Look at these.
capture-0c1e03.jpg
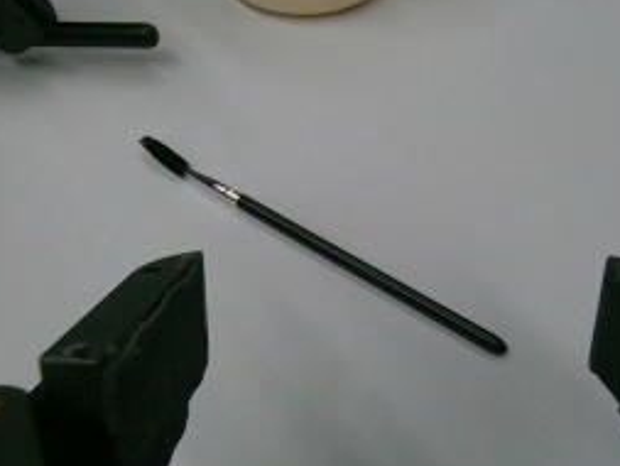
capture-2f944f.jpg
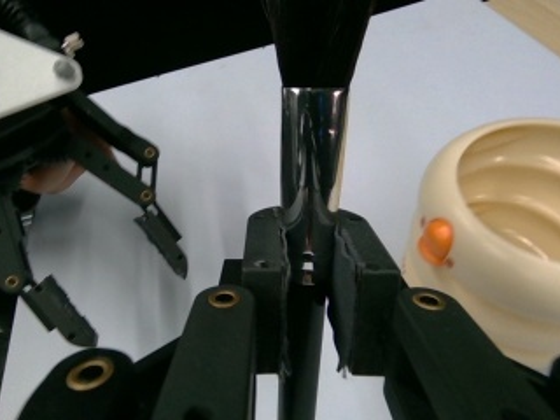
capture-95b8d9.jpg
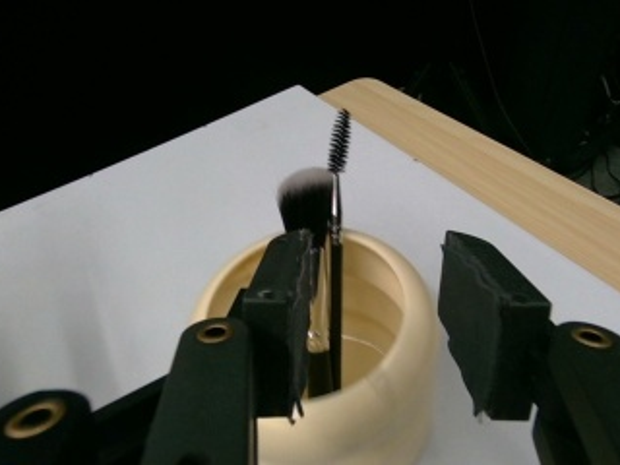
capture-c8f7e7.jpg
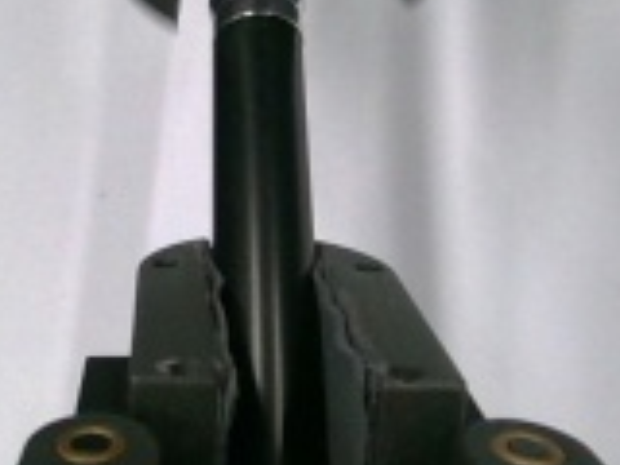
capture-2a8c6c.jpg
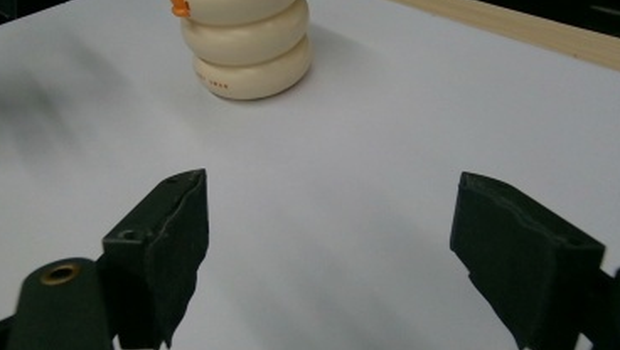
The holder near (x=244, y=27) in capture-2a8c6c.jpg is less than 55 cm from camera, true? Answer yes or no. Yes
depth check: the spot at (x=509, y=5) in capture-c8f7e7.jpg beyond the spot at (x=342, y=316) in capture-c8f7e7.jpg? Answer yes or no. Yes
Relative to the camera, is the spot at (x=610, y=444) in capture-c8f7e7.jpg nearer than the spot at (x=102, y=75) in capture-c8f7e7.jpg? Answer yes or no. Yes
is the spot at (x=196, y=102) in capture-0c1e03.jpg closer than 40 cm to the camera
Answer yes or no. Yes
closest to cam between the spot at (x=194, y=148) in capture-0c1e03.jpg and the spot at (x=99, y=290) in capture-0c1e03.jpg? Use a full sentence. Between the spot at (x=194, y=148) in capture-0c1e03.jpg and the spot at (x=99, y=290) in capture-0c1e03.jpg, the lens is nearest to the spot at (x=99, y=290) in capture-0c1e03.jpg.
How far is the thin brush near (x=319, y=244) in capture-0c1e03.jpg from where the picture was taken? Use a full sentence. The picture puts the thin brush near (x=319, y=244) in capture-0c1e03.jpg at a depth of 20.1 cm.
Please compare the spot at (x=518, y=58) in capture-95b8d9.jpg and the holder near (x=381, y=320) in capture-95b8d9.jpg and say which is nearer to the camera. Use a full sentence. Of the two, the spot at (x=518, y=58) in capture-95b8d9.jpg and the holder near (x=381, y=320) in capture-95b8d9.jpg, the one nearest the camera is the holder near (x=381, y=320) in capture-95b8d9.jpg.
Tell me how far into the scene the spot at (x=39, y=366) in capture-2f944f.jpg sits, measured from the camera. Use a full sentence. The range from the camera to the spot at (x=39, y=366) in capture-2f944f.jpg is 24.9 cm.
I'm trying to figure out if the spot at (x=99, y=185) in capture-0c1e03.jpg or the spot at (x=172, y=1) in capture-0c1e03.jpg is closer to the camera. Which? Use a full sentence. Between the spot at (x=99, y=185) in capture-0c1e03.jpg and the spot at (x=172, y=1) in capture-0c1e03.jpg, the lens is nearest to the spot at (x=99, y=185) in capture-0c1e03.jpg.
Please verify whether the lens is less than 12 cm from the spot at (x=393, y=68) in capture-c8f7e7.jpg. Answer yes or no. No
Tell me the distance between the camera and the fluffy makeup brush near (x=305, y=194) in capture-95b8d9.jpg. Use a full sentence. The fluffy makeup brush near (x=305, y=194) in capture-95b8d9.jpg appears at a camera distance of 17.1 cm.
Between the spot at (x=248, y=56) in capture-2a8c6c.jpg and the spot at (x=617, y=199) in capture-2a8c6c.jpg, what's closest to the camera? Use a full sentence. Of the spot at (x=248, y=56) in capture-2a8c6c.jpg and the spot at (x=617, y=199) in capture-2a8c6c.jpg, the lower depth value goes to the spot at (x=617, y=199) in capture-2a8c6c.jpg.
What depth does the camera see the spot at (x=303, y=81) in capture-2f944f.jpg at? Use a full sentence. The distance from the camera to the spot at (x=303, y=81) in capture-2f944f.jpg is 7.9 cm.
